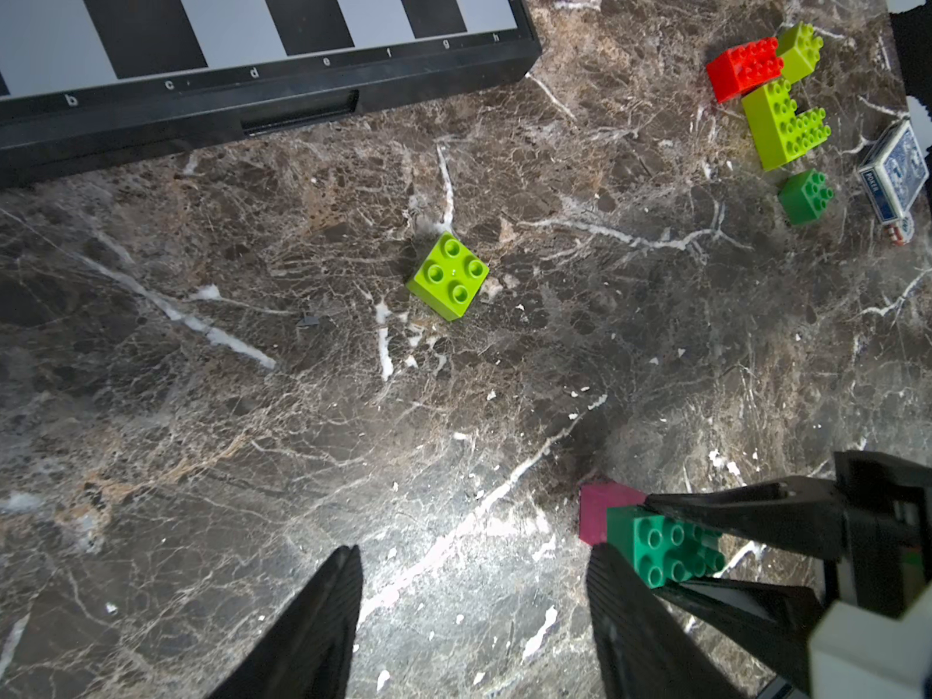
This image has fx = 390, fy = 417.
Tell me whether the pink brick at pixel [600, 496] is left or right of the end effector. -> Right.
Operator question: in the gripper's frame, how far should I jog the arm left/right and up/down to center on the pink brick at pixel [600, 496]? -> Right: 8.1 cm; down: 10.0 cm.
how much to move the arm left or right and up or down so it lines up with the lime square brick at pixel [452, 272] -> Left: 0.8 cm; up: 2.4 cm.
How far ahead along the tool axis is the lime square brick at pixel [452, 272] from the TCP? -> 13.6 cm.
